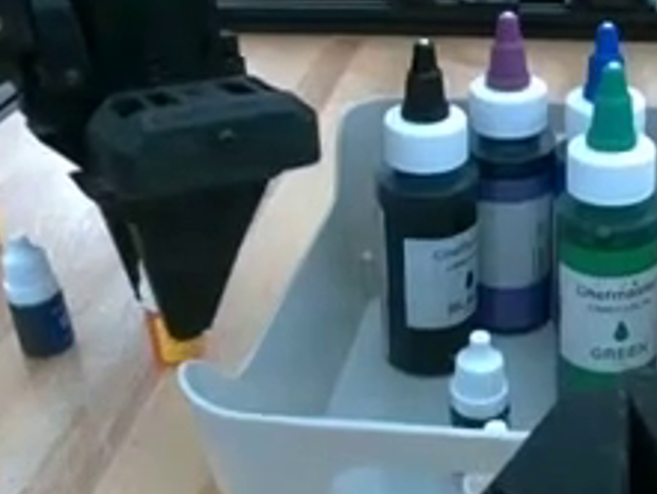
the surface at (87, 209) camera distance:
499 millimetres
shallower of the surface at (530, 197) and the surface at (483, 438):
the surface at (483, 438)
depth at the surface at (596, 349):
301 millimetres
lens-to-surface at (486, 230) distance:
343 millimetres
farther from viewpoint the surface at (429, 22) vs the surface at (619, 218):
the surface at (429, 22)
